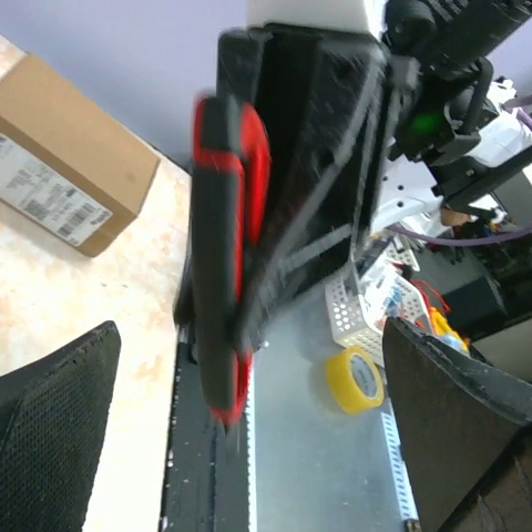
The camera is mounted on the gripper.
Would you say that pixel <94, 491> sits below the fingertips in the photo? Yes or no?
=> yes
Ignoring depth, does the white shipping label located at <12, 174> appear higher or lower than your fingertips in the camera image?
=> higher
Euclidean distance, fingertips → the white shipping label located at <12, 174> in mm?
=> 424 millimeters
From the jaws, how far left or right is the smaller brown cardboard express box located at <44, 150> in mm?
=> 202 millimeters left
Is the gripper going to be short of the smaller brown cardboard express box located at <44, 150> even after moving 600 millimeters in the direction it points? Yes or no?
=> no
